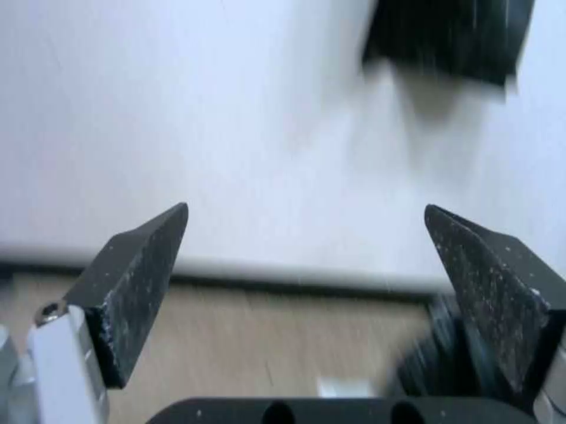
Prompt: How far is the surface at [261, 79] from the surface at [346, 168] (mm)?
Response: Estimated: 199 millimeters.

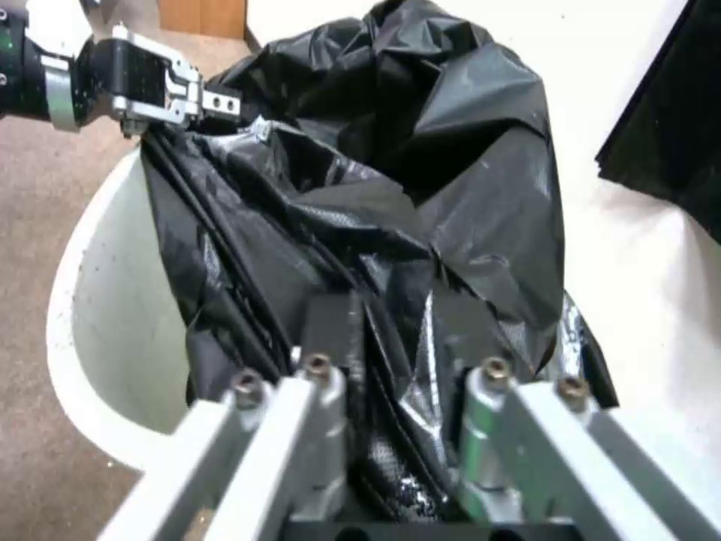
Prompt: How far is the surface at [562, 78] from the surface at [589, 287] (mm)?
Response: Estimated: 203 millimeters.

